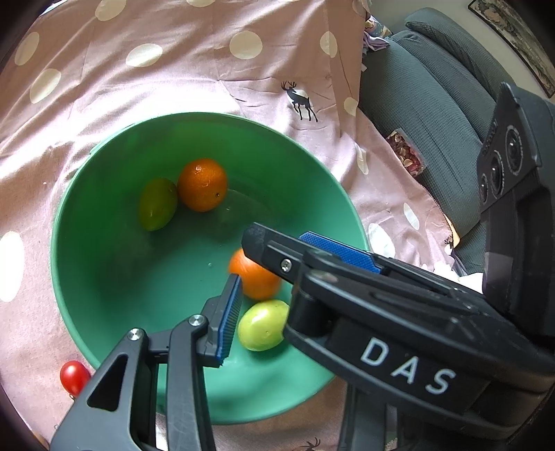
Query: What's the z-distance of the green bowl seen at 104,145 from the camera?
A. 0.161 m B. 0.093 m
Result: B
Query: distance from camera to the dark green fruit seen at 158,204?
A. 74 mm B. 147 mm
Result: B
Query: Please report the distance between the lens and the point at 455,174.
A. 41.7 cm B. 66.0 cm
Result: A
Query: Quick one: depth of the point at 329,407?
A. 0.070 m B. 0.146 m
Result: B
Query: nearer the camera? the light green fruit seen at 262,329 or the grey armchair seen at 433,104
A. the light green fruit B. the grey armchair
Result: A
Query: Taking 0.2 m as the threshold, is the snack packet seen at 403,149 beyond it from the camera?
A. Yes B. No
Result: A
